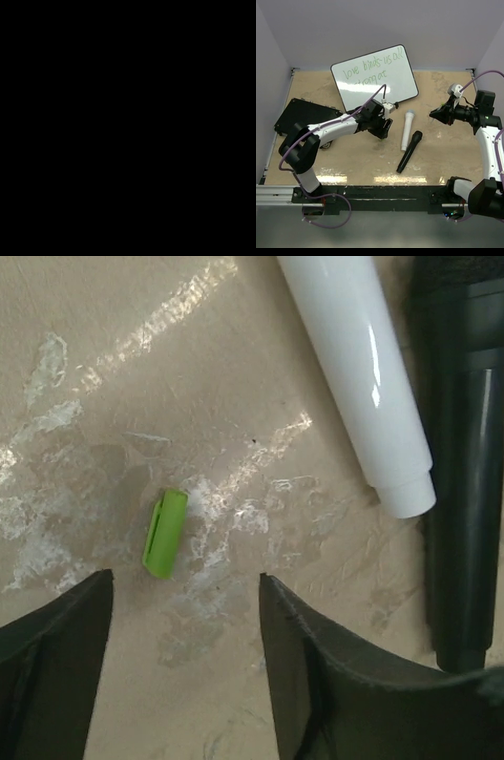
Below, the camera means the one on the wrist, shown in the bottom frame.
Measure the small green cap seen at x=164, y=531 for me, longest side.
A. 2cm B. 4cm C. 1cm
B.
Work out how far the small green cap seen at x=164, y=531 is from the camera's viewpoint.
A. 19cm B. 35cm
A.
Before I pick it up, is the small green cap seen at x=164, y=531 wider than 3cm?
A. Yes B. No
B.
